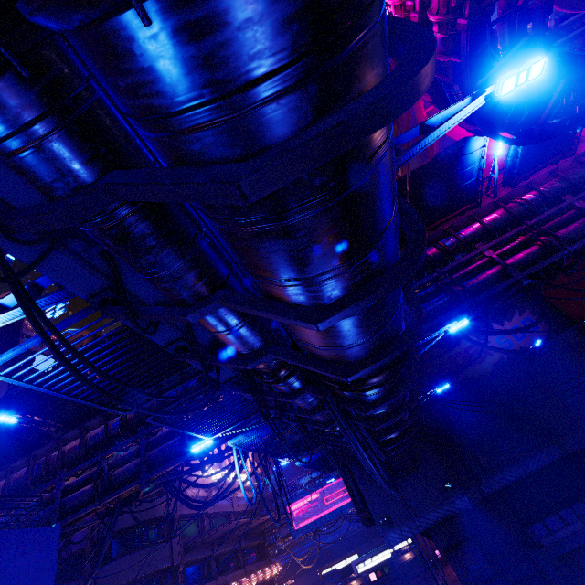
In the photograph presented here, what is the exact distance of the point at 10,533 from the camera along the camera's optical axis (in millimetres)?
10977

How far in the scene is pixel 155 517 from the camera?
2166cm

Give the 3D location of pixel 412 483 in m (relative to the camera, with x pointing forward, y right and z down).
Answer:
(19.56, 8.04, 12.81)

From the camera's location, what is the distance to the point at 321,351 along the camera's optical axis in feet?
12.4

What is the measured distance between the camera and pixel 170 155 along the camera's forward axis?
68.8 inches

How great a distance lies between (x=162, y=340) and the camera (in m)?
4.85

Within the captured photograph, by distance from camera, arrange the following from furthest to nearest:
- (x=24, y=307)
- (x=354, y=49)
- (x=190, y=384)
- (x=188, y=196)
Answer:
(x=190, y=384) > (x=24, y=307) > (x=188, y=196) > (x=354, y=49)

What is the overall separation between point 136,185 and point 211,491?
3333cm

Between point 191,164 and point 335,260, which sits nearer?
point 191,164

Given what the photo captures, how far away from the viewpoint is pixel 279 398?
6.00m

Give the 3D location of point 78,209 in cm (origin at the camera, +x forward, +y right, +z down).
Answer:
(207, -152, -59)

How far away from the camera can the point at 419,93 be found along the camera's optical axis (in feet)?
5.07

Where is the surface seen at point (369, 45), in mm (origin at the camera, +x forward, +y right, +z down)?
(1505, 397, -1272)

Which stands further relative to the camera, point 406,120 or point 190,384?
point 406,120

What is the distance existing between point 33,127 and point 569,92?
52.6 feet

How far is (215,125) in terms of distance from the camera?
1468mm

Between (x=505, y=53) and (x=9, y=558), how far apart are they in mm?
23890

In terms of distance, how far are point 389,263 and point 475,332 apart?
13.7 metres

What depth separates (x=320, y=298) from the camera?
8.86 ft

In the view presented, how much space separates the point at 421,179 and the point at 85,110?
14648 millimetres

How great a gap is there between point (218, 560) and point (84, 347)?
3113cm

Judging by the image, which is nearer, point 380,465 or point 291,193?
point 291,193

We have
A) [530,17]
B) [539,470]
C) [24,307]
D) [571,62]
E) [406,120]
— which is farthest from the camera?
[406,120]
